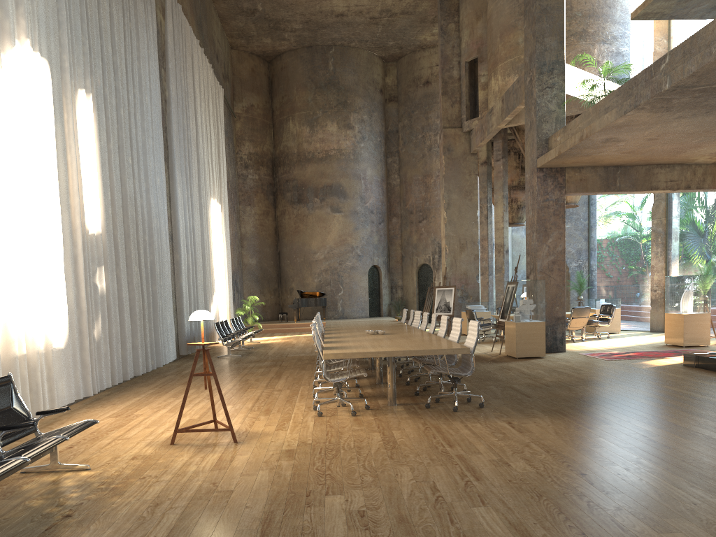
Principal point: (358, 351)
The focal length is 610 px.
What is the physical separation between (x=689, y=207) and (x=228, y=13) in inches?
972

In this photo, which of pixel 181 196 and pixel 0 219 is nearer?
pixel 0 219

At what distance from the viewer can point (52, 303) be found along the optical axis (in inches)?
301

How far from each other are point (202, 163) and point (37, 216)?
10.8 meters

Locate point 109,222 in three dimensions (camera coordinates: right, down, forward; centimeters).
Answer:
(-392, -204, 969)

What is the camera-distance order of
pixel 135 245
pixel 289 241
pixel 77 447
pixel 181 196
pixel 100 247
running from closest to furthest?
1. pixel 77 447
2. pixel 100 247
3. pixel 135 245
4. pixel 181 196
5. pixel 289 241

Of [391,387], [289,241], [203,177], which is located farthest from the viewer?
[289,241]

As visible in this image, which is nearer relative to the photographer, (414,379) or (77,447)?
(77,447)

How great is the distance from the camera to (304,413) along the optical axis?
286 inches

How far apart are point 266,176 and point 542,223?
54.7ft

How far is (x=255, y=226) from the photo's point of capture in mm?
26265

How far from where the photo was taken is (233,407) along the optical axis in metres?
7.85

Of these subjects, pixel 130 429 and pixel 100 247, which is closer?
pixel 130 429

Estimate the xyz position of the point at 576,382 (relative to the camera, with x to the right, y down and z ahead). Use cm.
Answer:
(318, 44, 896)

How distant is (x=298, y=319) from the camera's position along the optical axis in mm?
25053

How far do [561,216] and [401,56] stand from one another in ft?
56.6

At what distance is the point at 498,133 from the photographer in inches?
733

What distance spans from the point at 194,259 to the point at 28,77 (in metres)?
8.77

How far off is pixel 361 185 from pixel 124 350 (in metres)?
17.8

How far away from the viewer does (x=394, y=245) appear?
27961mm

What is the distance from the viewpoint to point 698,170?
12856 mm

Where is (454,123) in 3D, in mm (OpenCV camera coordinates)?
(3062, -7216, 19432)

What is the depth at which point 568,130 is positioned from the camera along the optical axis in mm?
11616
